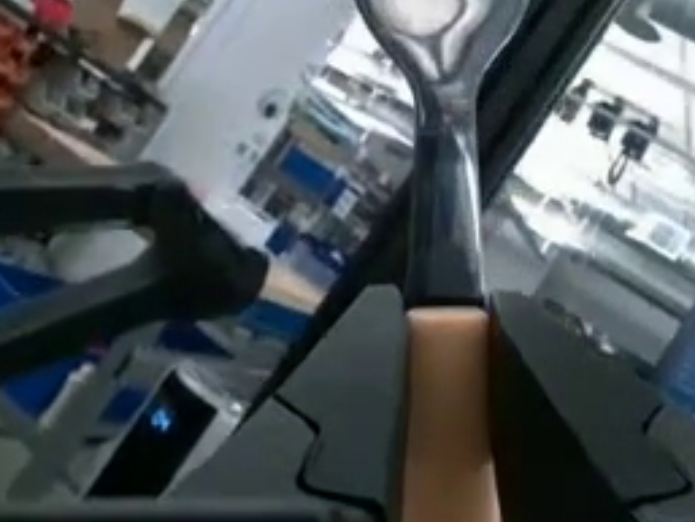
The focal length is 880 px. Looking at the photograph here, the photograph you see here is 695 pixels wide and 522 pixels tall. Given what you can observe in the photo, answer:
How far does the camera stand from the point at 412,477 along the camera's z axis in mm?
96

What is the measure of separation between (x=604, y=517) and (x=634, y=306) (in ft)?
14.50

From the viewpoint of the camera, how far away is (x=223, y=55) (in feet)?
9.60

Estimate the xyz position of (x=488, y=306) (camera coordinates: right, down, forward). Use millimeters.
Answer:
(16, 5, 102)

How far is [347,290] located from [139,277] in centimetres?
27.5

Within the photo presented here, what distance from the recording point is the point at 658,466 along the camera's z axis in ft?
0.22

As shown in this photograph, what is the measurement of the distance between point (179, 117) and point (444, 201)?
288.9 cm

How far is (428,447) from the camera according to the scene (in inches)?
3.79

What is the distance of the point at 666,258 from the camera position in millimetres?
4252

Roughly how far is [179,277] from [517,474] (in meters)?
0.59

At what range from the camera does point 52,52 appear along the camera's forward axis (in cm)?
325.1

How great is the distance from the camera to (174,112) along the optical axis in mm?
2895

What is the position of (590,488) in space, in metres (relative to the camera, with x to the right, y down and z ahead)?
(0.019, 0.017, 0.069)

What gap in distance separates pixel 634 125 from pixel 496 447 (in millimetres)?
4395

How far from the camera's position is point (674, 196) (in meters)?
4.24

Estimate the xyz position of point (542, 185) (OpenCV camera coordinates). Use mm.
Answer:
(970, -382, 4354)

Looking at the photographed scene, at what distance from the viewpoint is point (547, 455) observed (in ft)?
0.26
